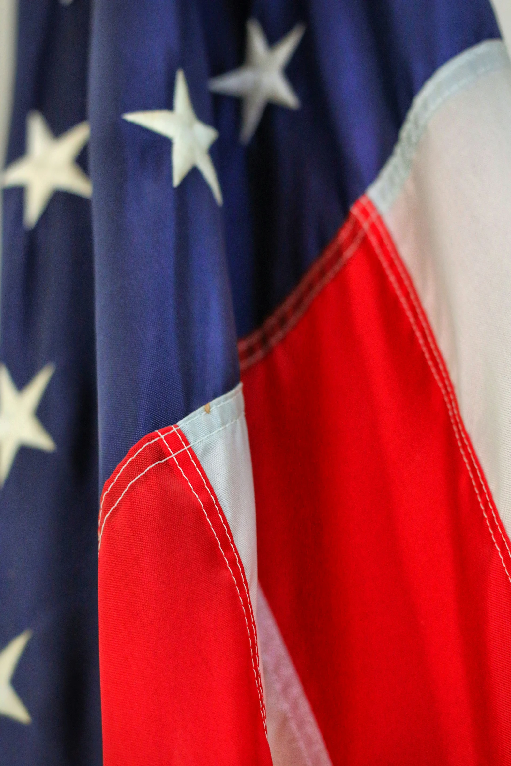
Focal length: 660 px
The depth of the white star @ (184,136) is 25.1 cm.
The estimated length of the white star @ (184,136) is 5.2 cm.
